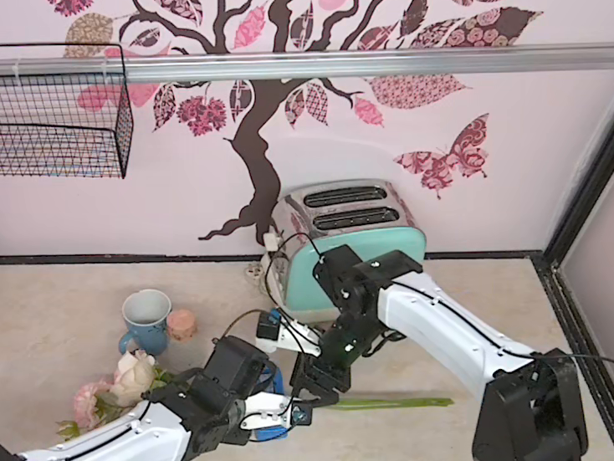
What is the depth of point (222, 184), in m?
1.140
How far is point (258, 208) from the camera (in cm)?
118.8
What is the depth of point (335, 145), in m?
1.093
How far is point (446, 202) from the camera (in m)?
1.199
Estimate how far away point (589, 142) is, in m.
1.104
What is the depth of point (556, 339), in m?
1.111
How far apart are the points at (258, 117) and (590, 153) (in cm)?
61.7
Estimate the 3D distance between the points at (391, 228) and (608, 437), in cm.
48.5
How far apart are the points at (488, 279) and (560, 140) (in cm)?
28.3
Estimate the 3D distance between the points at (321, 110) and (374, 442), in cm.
56.8
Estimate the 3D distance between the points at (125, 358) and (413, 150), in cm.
65.1
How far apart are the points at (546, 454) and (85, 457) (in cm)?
42.7
